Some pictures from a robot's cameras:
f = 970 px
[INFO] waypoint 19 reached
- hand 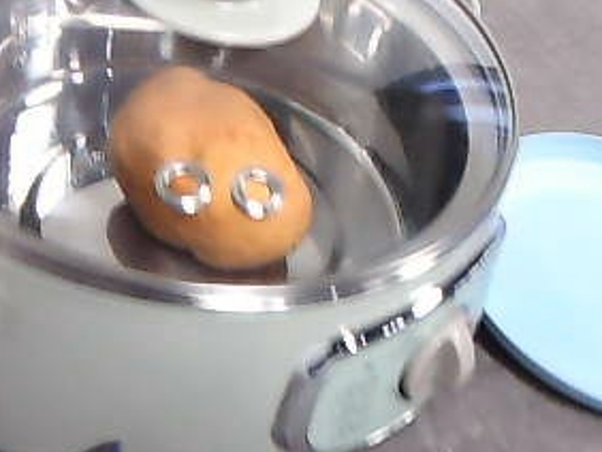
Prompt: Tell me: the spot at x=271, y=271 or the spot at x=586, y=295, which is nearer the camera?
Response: spot at x=271, y=271

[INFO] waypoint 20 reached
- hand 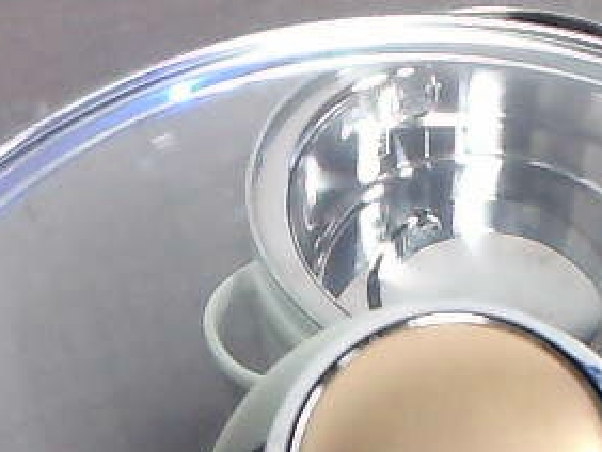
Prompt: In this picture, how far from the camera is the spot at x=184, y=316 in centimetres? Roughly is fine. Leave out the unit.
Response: 57

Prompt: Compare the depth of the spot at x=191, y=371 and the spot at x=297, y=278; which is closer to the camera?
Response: spot at x=297, y=278

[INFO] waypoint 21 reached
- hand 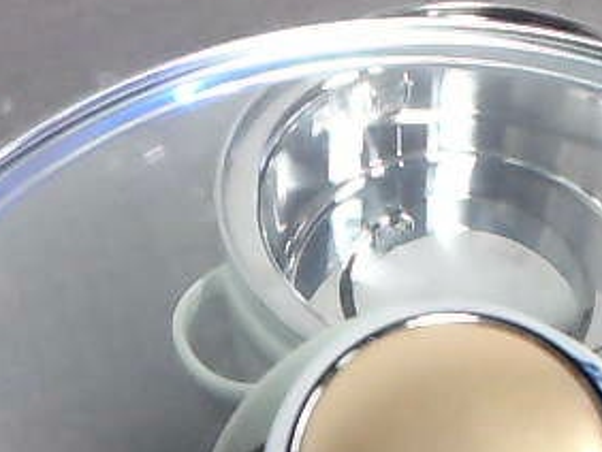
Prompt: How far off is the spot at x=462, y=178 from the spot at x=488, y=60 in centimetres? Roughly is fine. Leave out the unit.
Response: 27

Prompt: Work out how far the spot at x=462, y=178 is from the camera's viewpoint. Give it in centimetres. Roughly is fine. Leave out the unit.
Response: 46

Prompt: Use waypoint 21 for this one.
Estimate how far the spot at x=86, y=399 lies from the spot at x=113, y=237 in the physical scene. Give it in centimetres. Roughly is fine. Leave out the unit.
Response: 11

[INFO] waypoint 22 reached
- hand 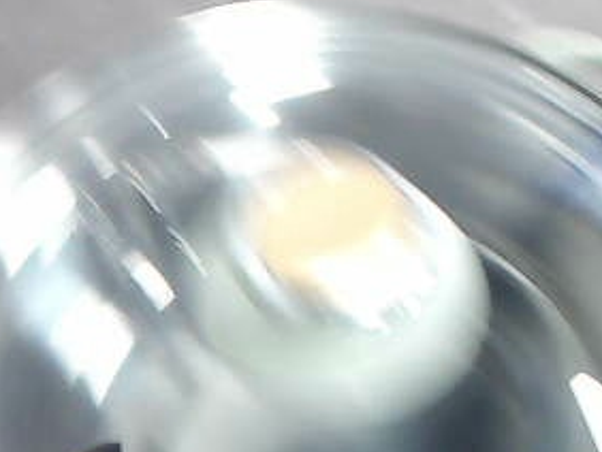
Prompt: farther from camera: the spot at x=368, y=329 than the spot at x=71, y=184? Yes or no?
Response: No.

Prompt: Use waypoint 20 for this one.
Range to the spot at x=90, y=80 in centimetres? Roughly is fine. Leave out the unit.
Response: 72

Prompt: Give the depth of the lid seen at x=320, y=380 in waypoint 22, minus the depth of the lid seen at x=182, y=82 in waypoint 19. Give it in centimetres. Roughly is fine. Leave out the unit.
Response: -17

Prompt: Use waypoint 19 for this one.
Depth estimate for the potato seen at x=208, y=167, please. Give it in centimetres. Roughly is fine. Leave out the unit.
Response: 38

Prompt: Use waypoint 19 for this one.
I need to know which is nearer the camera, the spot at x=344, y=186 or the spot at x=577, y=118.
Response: spot at x=344, y=186

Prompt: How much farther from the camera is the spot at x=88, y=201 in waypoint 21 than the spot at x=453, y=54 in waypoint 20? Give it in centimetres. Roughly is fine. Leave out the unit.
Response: 44

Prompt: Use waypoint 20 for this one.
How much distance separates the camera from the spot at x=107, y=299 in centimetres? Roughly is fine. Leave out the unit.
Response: 58

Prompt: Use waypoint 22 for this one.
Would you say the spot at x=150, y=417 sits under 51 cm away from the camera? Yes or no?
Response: Yes.

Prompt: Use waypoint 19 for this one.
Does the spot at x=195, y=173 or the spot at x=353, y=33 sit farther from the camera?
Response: spot at x=353, y=33

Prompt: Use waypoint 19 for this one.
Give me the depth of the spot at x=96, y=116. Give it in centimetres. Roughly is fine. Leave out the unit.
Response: 45

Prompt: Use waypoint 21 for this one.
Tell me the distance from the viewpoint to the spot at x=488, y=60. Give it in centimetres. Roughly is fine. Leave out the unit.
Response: 19

